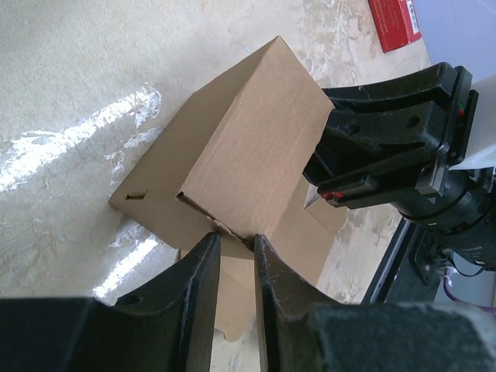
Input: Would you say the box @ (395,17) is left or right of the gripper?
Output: right
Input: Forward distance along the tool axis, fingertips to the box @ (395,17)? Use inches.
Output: roughly 14.9in
